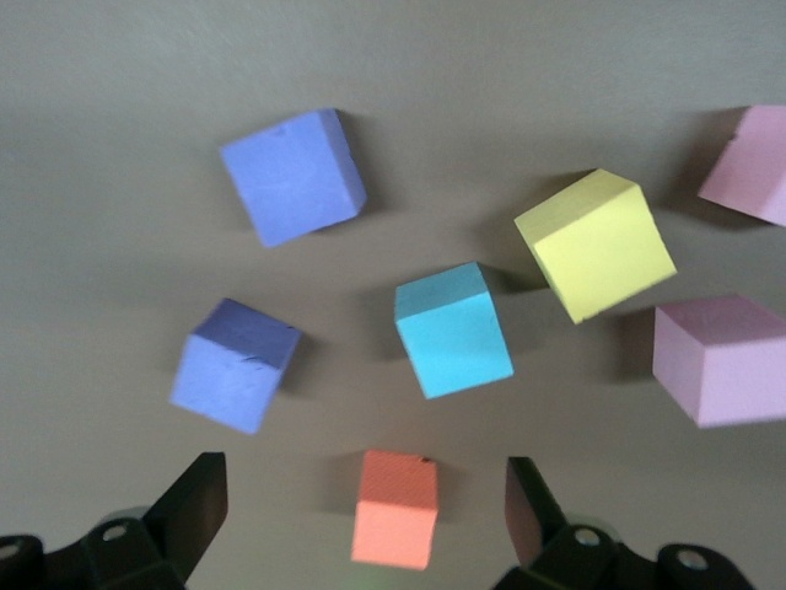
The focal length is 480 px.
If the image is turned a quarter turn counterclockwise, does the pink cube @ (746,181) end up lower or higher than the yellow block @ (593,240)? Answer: higher
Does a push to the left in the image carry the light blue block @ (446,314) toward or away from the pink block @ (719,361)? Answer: away from
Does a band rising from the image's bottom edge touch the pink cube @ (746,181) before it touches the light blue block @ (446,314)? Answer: no
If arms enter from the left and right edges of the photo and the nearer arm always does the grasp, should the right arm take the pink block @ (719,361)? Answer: yes
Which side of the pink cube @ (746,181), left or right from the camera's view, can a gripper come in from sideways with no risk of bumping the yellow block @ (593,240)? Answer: right
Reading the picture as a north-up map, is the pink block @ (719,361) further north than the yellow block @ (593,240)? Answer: no
